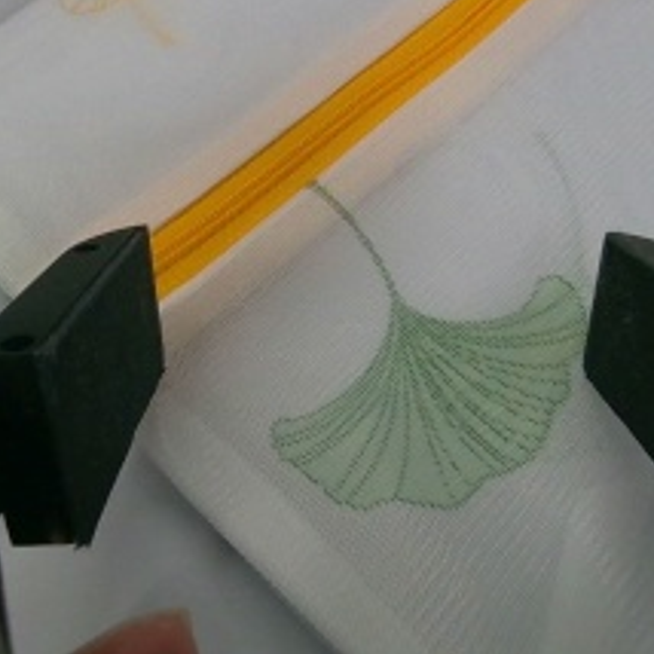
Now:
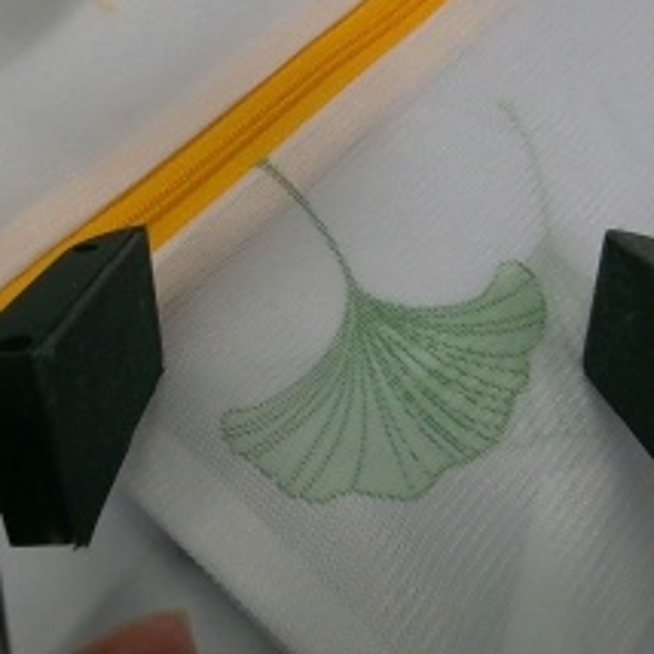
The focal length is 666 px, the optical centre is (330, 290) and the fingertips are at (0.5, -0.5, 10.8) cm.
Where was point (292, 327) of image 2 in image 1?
[340, 339]
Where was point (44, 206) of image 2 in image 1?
[107, 221]
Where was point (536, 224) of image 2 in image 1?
[573, 243]
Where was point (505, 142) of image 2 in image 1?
[542, 169]
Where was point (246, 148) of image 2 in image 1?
[296, 170]
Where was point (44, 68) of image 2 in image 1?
[107, 92]
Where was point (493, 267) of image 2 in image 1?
[533, 282]
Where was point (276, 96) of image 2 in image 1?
[325, 123]
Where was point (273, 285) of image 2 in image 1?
[321, 299]
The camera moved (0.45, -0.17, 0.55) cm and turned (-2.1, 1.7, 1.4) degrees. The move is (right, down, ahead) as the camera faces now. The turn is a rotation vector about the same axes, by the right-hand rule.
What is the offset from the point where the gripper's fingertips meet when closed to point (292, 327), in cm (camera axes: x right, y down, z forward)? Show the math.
Match in image 1: (340, 339)
Lens distortion: small
With the camera's turn undone = (340, 339) rotated by (2.1, -1.7, -1.4) degrees = (321, 314)
Shift in x = 321 - 292 = 29 px
Pixels from centre = 321 - 330 = -9 px
Depth = (focal length · move right - pixels from centre · move ahead) / shift = (666 · 0.45 - (-9) · 0.55) / 29 = (299.7 - (-4.95)) / 29 = 304.65 / 29 = 10.5 cm
Right of the camera = (x - centre x) · depth / focal length = (292 - 330) · 10.5 / 666 = -0.6 cm
Down from the camera = (y - centre y) · depth / focal length = (327 - 290) · 10.5 / 666 = 0.6 cm
Offset = (right, down, depth) - fingertips = (-0.6, 0.6, 10.5) - (0.5, -0.5, 10.8) = (-1.1, 1.1, -0.3) cm
Between the fingers? yes
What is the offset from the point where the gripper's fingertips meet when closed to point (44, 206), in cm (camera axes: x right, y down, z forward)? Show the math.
Match in image 1: (107, 221)
Lens distortion: small
With the camera's turn undone = (107, 221) rotated by (2.1, -1.7, -1.4) degrees = (82, 201)
Shift in x = 82 - 44 = 38 px
Pixels from centre = 82 - 330 = -248 px
Depth = (focal length · move right - pixels from centre · move ahead) / shift = (666 · 0.45 - (-248) · 0.55) / 38 = (299.7 - (-136.4)) / 38 = 436.1 / 38 = 11.5 cm
Right of the camera = (x - centre x) · depth / focal length = (44 - 330) · 11.5 / 666 = -4.9 cm
Down from the camera = (y - centre y) · depth / focal length = (206 - 290) · 11.5 / 666 = -1.5 cm
Offset = (right, down, depth) - fingertips = (-4.9, -1.5, 11.5) - (0.5, -0.5, 10.8) = (-5.4, -1.0, 0.7) cm
Between the fingers? no
